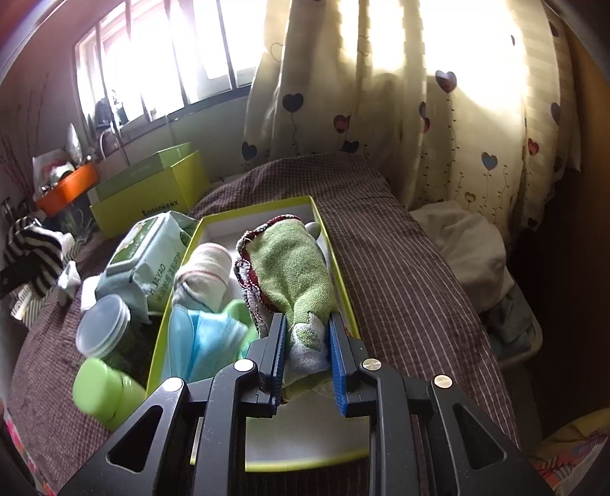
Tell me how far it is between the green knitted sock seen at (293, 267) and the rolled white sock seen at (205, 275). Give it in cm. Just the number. 10.0
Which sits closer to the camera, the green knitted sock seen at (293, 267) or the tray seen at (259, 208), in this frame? green knitted sock
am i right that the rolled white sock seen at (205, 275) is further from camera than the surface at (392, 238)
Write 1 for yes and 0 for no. 0
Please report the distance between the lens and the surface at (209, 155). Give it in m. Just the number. 0.547
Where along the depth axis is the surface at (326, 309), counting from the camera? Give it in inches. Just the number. 4.6
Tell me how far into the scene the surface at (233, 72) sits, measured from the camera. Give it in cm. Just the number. 42.3
